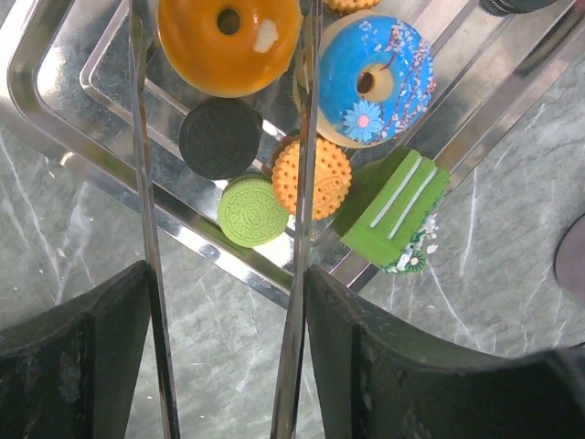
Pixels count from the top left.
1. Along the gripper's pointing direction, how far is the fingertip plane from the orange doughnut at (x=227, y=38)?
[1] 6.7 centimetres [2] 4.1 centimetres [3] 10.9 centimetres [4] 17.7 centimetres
[3] 10.9 centimetres
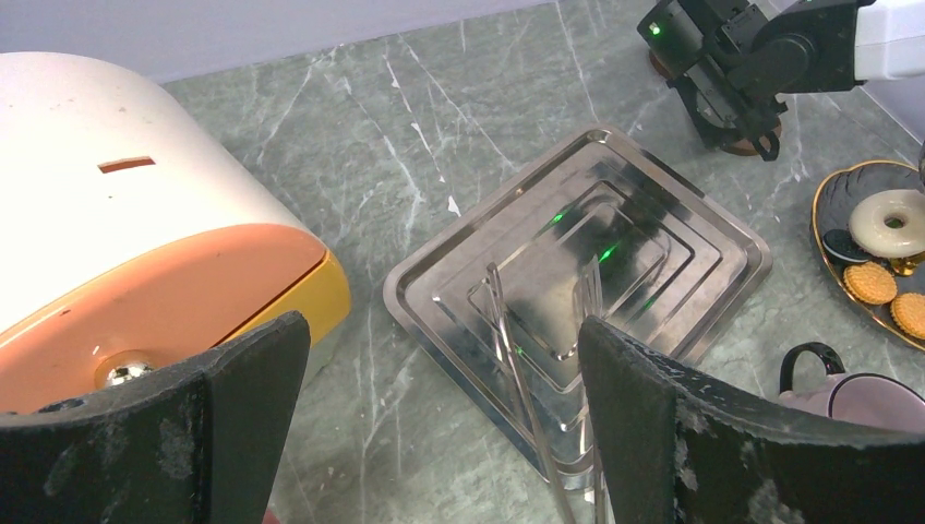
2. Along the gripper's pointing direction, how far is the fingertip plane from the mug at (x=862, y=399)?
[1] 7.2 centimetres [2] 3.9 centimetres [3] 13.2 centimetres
[1] 7.2 centimetres
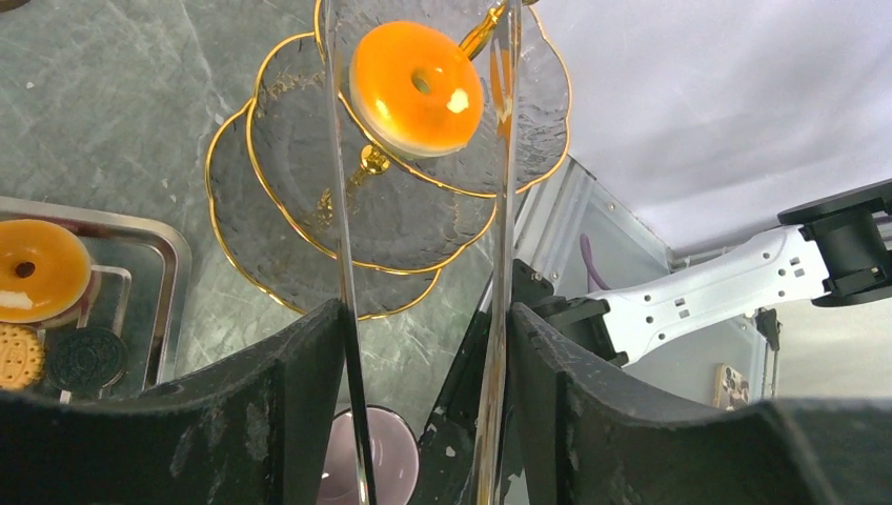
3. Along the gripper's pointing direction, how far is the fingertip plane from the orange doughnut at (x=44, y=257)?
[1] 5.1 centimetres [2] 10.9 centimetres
[2] 10.9 centimetres
